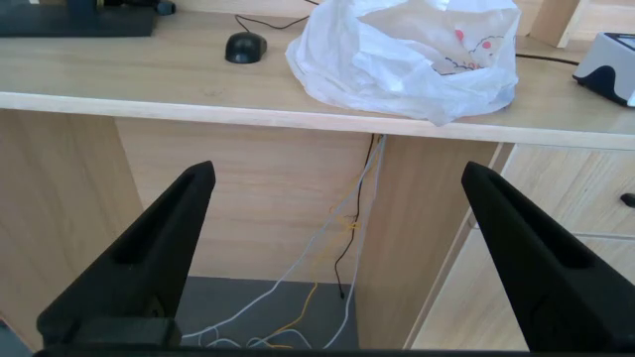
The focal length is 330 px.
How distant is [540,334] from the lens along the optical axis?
86mm

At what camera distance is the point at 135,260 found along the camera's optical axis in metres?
0.09

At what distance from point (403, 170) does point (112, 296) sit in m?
0.67

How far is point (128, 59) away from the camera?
43.9cm

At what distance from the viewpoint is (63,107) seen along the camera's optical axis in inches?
13.18

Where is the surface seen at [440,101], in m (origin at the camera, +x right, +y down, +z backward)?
(0.103, -0.071, -0.263)

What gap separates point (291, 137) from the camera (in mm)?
867

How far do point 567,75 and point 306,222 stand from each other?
0.75m

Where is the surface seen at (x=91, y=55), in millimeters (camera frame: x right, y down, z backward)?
(-306, -186, -449)

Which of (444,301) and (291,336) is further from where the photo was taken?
(291,336)

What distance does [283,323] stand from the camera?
1.11m

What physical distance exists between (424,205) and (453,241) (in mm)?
115

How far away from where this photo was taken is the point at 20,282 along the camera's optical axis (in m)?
0.65

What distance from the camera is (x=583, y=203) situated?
0.40 metres

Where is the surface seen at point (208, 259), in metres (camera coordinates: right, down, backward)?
(-0.383, 0.259, -1.201)

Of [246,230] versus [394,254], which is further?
[246,230]

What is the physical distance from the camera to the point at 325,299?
3.823 ft

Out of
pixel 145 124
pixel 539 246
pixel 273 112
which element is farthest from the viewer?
pixel 145 124

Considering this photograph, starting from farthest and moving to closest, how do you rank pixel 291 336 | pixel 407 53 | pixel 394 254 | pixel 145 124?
pixel 291 336, pixel 145 124, pixel 394 254, pixel 407 53

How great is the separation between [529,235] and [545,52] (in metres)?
0.69

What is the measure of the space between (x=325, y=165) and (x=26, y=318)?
2.444 ft

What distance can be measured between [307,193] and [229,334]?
21.36 inches
